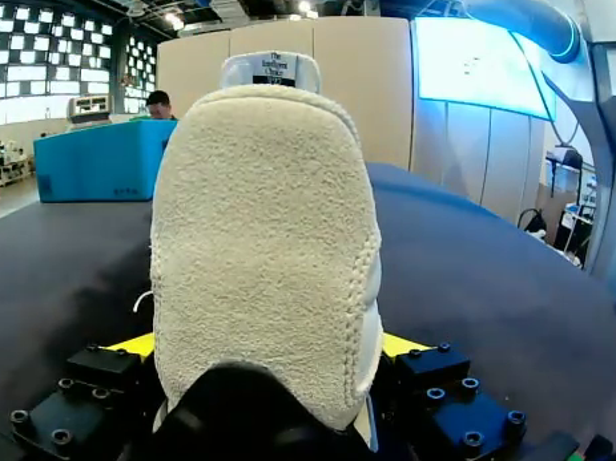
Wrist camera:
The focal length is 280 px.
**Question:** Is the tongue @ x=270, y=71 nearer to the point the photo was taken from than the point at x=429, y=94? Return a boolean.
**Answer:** True

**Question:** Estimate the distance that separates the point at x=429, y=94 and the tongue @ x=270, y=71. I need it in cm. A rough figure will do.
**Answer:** Approx. 203 centimetres.

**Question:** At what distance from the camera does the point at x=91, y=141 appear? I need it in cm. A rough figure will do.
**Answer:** Approx. 37 centimetres.

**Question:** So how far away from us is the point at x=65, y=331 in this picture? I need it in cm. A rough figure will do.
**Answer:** Approx. 12 centimetres.

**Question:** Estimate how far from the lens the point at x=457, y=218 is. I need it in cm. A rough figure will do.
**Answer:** Approx. 42 centimetres.

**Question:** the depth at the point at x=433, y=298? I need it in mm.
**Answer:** Approx. 205 millimetres.

